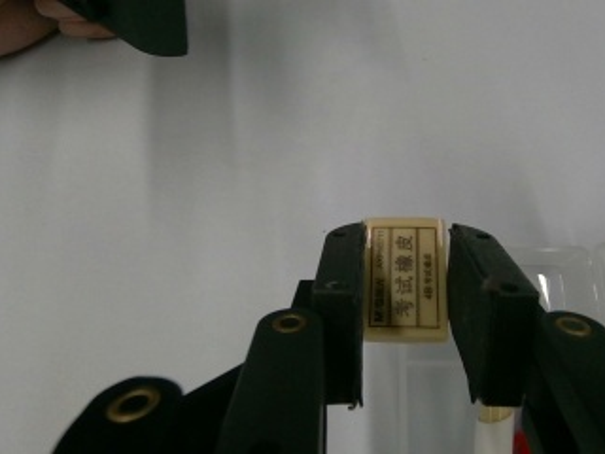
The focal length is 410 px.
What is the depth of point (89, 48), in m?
0.213
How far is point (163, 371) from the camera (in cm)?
15.6
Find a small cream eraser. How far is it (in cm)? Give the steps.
Location: (403, 250)
Edge pixels: (405, 218), (405, 341)
Size in pixels = 341 - 218 = 123 px
Actual size ≈ 2.9 cm
Depth = focal length × actual size / size in pixels = 410 × 2.9 / 123 = 9.7 cm
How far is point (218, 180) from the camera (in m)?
0.186
